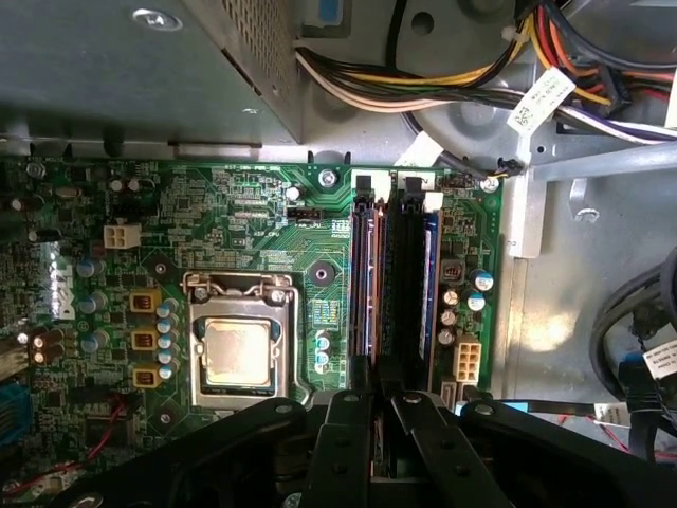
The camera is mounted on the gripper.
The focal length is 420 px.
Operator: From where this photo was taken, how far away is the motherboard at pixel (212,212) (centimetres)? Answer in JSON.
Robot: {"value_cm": 19.0}
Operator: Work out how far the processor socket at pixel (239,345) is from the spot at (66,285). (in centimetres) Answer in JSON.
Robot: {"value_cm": 8.8}
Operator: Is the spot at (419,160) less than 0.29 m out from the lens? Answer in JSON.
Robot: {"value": true}
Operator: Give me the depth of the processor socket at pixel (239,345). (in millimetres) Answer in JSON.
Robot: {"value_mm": 194}
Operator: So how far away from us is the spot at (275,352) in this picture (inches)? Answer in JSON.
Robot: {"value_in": 7.7}
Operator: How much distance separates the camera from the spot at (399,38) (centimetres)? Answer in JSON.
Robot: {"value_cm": 18.7}
